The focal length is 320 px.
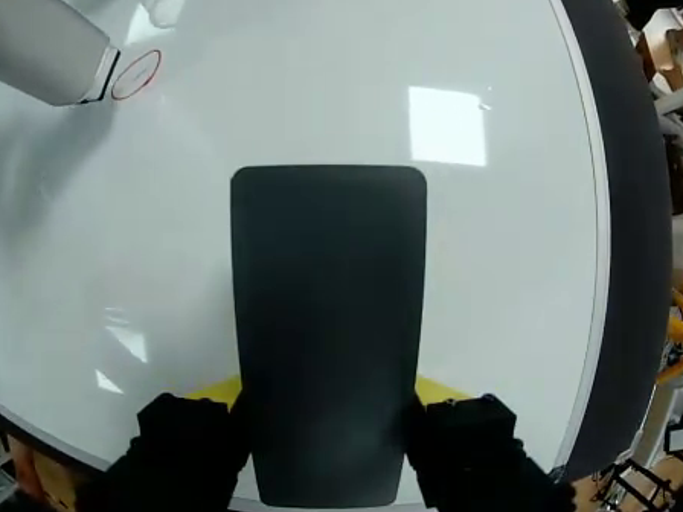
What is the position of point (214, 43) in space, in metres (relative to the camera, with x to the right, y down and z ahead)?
(-0.083, -0.143, 0.168)

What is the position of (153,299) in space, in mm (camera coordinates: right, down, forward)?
(-115, 27, 171)

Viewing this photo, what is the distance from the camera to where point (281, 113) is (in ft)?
0.56

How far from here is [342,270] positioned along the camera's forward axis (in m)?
0.08

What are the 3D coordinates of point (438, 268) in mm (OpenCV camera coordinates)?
(55, 7, 177)

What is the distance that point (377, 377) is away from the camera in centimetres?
8.4

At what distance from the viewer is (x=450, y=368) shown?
7.03 inches

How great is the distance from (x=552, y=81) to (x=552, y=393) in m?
0.23

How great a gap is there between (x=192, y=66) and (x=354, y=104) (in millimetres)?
111

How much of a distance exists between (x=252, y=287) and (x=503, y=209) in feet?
0.53

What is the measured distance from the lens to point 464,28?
174 mm

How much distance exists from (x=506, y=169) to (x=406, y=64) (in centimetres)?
9.0

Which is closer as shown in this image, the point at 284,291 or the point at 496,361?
the point at 284,291

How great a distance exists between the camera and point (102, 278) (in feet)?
0.56

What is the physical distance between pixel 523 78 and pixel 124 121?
0.28 m

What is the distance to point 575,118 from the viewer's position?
17.9cm

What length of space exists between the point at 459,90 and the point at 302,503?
0.23 meters

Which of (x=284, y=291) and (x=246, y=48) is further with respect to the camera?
(x=246, y=48)

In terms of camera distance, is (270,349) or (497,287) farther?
(497,287)

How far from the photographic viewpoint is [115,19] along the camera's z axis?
0.535 ft

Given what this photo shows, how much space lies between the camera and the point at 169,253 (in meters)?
0.17
